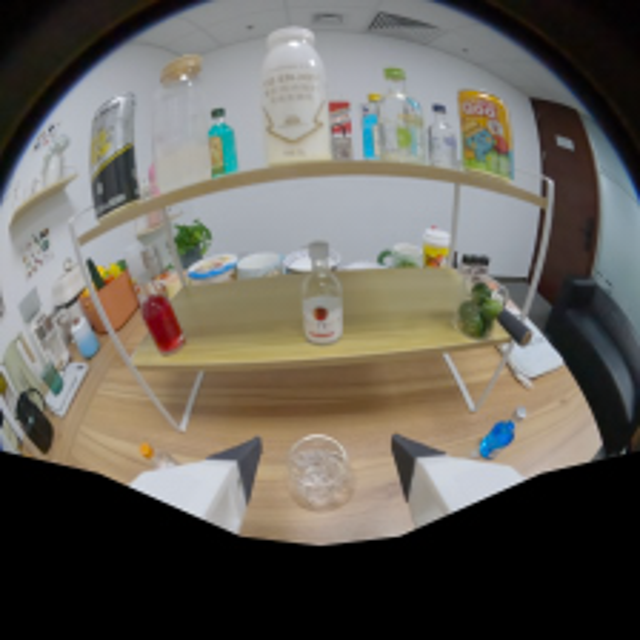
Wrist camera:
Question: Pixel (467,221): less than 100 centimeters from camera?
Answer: No

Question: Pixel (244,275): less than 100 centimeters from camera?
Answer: Yes

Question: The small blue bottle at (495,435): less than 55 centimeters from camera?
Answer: Yes

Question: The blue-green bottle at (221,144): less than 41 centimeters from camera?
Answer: Yes

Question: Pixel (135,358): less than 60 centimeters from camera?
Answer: Yes

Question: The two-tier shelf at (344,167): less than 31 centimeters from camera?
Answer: Yes

